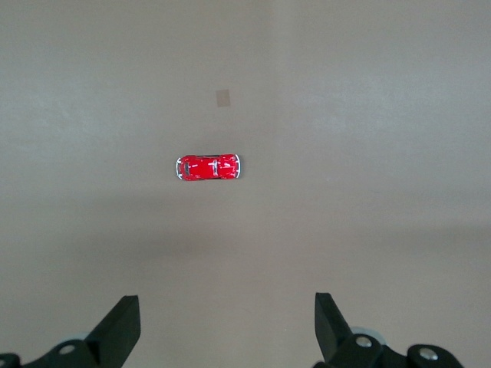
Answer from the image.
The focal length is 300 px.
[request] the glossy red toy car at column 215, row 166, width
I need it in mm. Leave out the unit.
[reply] 41
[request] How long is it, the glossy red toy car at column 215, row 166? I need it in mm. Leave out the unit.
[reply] 119
